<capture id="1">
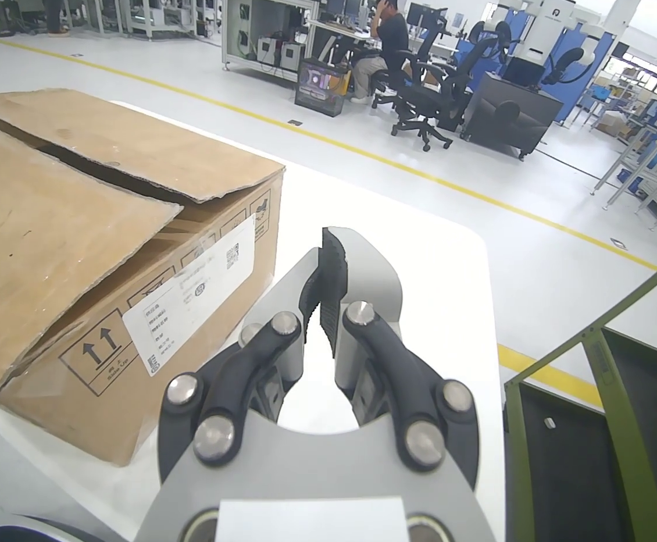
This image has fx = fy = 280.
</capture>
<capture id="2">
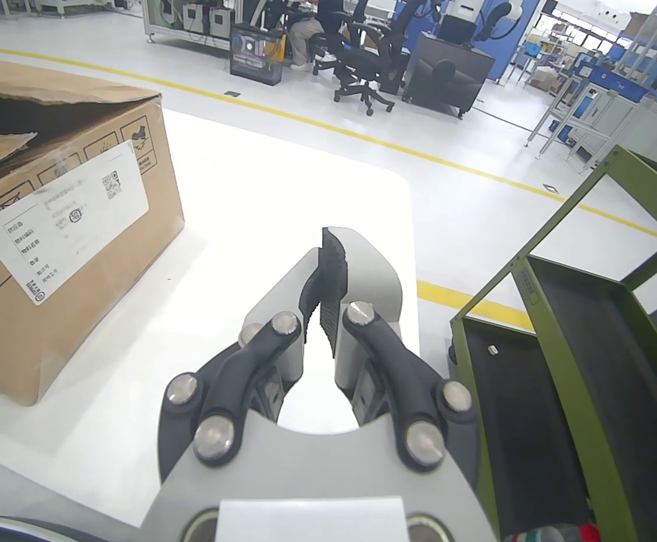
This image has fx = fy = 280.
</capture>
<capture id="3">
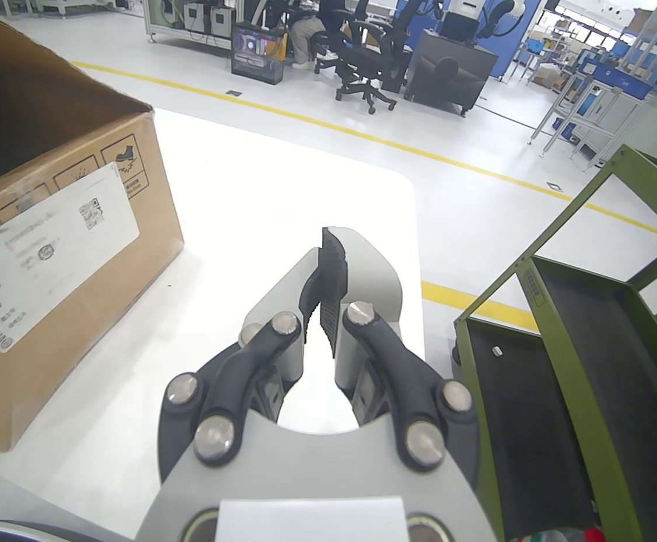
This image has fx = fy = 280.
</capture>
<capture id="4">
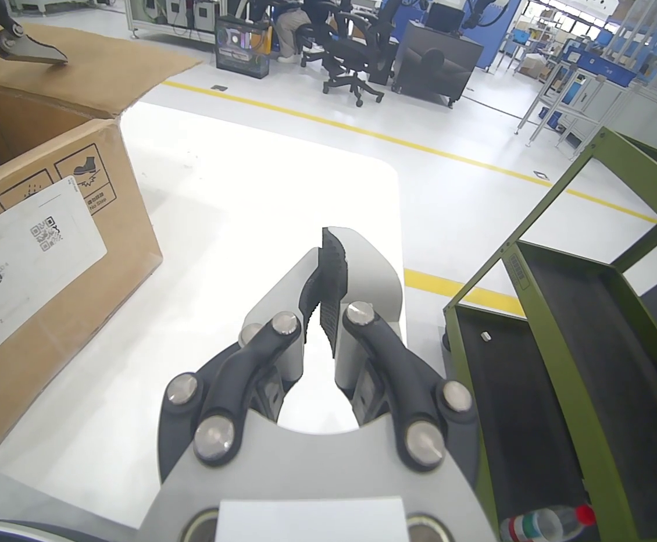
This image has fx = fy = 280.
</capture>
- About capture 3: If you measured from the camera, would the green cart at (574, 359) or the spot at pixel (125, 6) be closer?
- The green cart at (574, 359).
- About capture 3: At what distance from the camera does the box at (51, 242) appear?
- Approximately 0.17 meters.
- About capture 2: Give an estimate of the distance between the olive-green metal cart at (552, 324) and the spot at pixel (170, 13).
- Approximately 4.25 meters.
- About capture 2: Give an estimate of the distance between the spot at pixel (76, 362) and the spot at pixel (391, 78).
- Approximately 3.13 meters.
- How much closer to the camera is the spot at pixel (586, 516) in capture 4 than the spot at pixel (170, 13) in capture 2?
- 2.21 meters.
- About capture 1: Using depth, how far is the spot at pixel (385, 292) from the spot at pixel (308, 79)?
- Approximately 3.16 meters.
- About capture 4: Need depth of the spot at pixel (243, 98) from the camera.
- Approximately 2.13 meters.
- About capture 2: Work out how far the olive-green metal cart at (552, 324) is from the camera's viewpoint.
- Approximately 0.61 meters.
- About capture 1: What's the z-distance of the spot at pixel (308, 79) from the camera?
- Approximately 2.61 meters.
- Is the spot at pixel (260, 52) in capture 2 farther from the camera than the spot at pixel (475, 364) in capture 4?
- Yes.
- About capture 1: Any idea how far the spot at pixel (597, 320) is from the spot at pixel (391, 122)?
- Approximately 2.79 meters.
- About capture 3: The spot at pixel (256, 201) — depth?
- Approximately 0.42 meters.
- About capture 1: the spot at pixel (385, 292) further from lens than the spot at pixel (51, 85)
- No.
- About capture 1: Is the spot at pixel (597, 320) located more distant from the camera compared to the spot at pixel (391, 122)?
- No.
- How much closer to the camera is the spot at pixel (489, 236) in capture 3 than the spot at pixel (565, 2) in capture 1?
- 0.55 meters.
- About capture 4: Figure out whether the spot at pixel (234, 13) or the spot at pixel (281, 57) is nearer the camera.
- The spot at pixel (234, 13).
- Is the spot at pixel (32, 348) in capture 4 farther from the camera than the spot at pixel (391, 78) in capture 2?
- No.
